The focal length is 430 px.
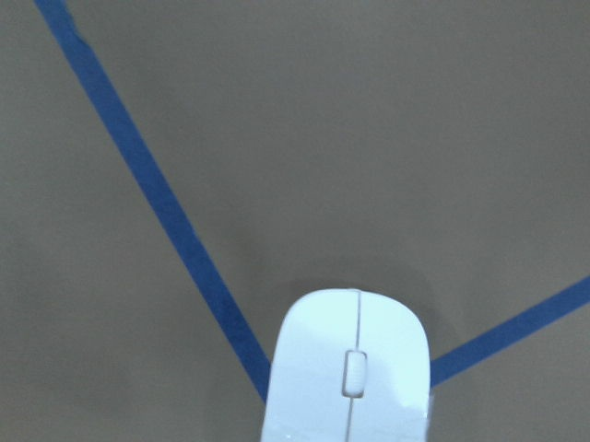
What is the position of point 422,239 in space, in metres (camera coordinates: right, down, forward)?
(0.051, 0.007, 0.172)

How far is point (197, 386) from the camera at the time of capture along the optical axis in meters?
0.174

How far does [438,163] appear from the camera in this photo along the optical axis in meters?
0.169

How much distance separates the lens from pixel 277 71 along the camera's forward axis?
0.164 metres

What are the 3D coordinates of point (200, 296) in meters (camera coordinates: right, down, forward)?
(-0.038, 0.029, 0.171)

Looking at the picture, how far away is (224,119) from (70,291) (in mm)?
91

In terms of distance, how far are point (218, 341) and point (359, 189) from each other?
0.083 metres

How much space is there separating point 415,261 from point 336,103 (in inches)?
2.75

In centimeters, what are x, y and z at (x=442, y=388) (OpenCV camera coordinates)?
(6.0, 6.8, 17.4)

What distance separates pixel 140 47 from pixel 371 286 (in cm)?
12.9

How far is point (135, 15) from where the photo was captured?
0.524ft

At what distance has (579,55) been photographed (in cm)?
16.7

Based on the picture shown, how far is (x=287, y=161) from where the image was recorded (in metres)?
0.167

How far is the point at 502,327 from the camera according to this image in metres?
0.174

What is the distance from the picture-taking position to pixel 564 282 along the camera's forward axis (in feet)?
0.571

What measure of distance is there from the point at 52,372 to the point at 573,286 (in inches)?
8.45

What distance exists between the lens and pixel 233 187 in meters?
0.167

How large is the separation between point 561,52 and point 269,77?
4.53 inches
